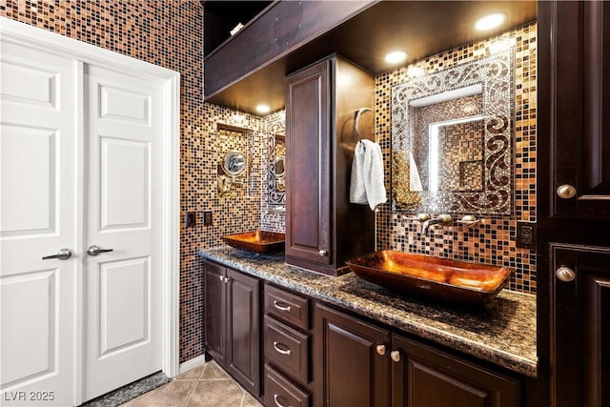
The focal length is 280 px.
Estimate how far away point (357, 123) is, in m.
1.607
